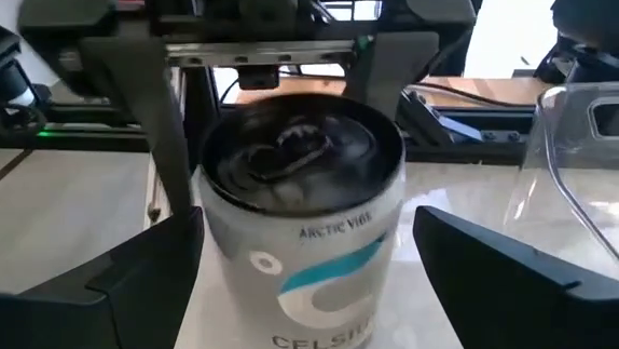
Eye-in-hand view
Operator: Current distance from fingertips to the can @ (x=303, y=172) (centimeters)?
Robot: 1.7 cm
